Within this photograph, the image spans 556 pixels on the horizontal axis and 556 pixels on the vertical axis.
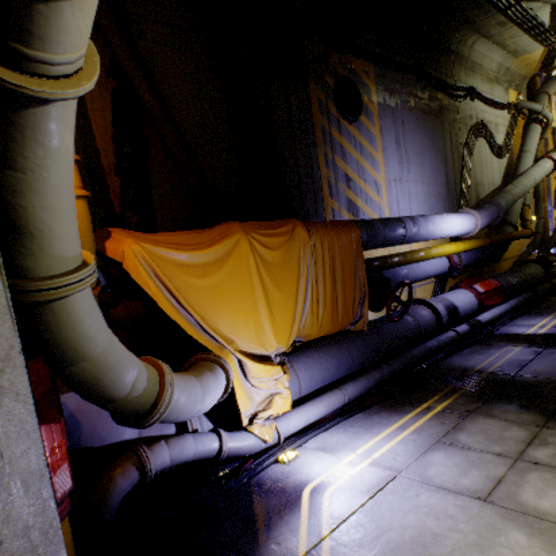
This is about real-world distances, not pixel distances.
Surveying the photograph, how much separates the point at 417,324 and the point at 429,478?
4.07 m

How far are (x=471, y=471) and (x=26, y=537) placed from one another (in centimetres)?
330

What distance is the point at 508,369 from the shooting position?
19.6 ft

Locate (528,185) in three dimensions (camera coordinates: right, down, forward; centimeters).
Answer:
(690, -251, 1176)

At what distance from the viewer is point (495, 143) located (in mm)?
13314

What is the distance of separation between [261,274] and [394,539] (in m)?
2.97

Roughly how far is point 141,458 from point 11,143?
2652 millimetres

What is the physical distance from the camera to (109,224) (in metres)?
5.17

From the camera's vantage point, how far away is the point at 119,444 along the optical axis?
376cm

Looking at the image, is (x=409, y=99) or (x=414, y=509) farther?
(x=409, y=99)

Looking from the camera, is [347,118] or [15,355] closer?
[15,355]

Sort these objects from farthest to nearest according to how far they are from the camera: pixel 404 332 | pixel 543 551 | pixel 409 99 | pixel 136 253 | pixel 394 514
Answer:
pixel 409 99, pixel 404 332, pixel 136 253, pixel 394 514, pixel 543 551

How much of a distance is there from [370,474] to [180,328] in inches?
117

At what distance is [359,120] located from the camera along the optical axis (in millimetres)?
8629

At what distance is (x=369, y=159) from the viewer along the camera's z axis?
28.8 feet

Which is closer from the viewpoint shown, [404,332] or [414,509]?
[414,509]

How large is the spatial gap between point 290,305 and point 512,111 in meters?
13.3

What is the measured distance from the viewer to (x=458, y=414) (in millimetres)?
4715

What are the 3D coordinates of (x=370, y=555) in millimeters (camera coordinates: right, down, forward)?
(621, 1859, 2750)

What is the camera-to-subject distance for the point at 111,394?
2507mm

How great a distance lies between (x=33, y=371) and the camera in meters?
2.65

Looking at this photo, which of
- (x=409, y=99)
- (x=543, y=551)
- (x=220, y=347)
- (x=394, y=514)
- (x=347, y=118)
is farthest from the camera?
(x=409, y=99)

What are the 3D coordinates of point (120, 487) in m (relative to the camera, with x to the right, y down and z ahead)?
(-1.23, 1.65, 3.34)
